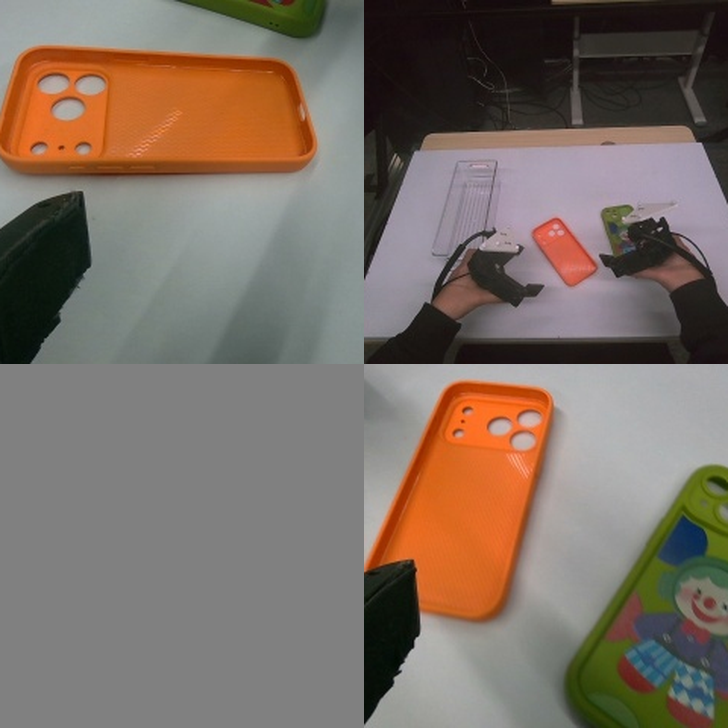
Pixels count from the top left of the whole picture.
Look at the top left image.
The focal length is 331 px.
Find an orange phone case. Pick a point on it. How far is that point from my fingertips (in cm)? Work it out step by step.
Where the fingertips would meet: at (248, 203), depth ≈ 11.4 cm
Orange phone case: at (157, 109), depth ≈ 18.2 cm
Forward = object depth - fingertip depth = 18.2 - 11.4 = 6.8 cm
Right of the fingertips ≈ -4.4 cm
Down from the fingertips ≈ -4.7 cm
Straight-line distance = sqrt(forward^2 + right^2 + down^2) = sqrt(6.8^2 + (-4.4)^2 + (-4.7)^2) = 9.4 cm
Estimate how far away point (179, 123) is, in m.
0.179
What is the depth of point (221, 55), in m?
0.200
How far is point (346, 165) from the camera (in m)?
0.182
